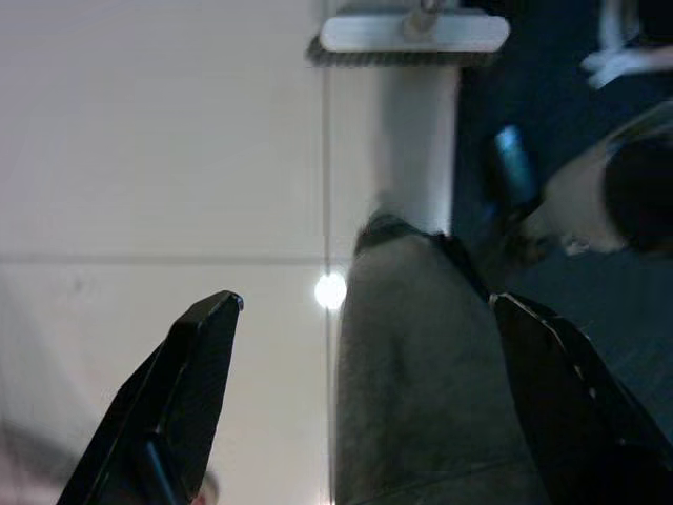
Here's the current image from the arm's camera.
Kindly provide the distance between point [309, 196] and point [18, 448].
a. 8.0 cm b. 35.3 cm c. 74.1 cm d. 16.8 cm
c.
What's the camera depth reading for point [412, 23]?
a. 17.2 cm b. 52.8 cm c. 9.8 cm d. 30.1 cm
b.
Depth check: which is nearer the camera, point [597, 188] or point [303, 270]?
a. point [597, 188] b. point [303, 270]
a.
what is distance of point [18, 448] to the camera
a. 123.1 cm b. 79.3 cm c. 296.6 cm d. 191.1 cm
b.
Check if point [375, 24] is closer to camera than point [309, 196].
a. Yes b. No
a.
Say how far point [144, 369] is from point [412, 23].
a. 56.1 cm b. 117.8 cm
a.
